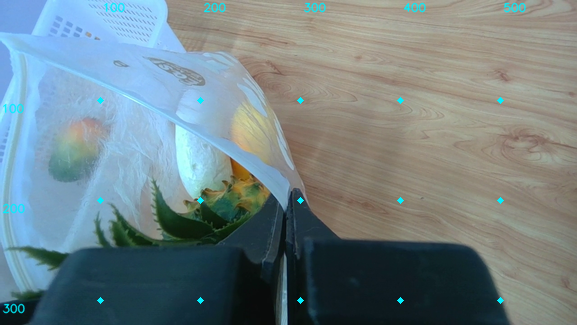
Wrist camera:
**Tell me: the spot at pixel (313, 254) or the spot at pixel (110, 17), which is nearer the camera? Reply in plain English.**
Closer: the spot at pixel (313, 254)

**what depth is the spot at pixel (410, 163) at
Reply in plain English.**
I'd estimate 30.9 centimetres.

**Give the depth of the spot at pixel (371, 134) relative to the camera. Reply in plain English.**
I'd estimate 33.0 centimetres.

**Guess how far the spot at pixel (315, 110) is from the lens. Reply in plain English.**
Looks like 36.1 centimetres.

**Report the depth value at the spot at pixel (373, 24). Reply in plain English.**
I'd say 35.2 centimetres.

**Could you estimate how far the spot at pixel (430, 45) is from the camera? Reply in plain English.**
I'd say 32.2 centimetres.

